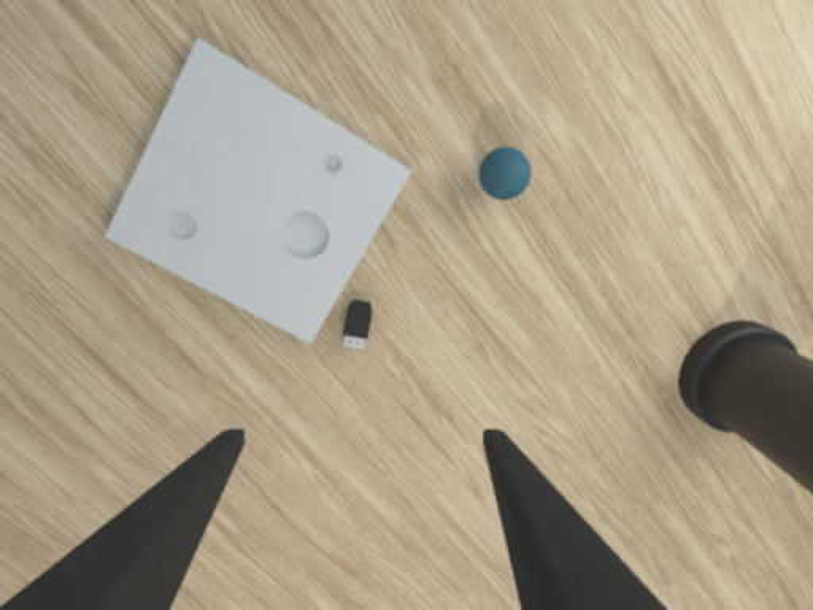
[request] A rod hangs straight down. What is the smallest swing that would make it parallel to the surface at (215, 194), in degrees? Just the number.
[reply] 90
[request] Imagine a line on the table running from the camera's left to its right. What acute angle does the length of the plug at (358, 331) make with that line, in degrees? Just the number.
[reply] 78
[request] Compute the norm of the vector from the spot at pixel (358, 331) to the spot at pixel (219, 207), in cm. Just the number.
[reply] 12.6
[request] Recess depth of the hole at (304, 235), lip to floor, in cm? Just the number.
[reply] 0.5
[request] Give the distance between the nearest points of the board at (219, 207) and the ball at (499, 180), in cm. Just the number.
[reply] 4.5
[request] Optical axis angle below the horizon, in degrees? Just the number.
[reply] 73
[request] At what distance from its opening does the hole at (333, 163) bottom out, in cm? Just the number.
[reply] 0.4
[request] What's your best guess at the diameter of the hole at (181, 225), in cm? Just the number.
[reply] 2.0
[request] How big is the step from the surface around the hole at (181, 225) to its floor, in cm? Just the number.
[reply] 0.4
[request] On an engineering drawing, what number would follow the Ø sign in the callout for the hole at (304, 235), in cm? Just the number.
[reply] 3.3
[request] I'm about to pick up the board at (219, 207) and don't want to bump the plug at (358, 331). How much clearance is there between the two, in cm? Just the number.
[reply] 1.0
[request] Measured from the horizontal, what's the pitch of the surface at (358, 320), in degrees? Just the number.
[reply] 0
